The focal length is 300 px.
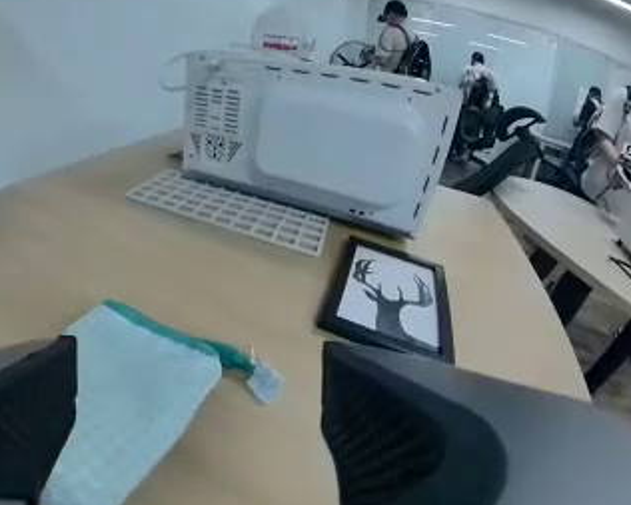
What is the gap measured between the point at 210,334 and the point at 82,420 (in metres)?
0.15

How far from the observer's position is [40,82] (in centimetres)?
43.9

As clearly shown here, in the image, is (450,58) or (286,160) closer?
(286,160)

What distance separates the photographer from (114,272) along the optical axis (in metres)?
0.32

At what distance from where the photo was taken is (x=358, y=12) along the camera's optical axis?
443.2 centimetres

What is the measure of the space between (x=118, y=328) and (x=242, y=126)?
0.39 meters

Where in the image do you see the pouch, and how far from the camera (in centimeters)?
(118,414), 18.9 centimeters

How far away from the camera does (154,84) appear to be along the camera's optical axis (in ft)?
2.80

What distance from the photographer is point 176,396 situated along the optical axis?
8.62 inches

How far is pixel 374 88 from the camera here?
423 mm

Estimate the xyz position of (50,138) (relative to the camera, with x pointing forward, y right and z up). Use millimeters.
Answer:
(529, -660, 282)

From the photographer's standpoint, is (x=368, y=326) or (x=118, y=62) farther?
(x=118, y=62)

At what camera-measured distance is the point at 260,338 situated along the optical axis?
0.32 m

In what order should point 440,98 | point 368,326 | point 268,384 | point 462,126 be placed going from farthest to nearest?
1. point 462,126
2. point 440,98
3. point 368,326
4. point 268,384

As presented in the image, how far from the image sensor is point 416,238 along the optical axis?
589mm

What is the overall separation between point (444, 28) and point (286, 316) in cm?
578.9

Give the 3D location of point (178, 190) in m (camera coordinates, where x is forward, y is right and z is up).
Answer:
(0.524, -0.255, 0.115)

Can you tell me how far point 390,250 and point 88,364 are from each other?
1.447ft
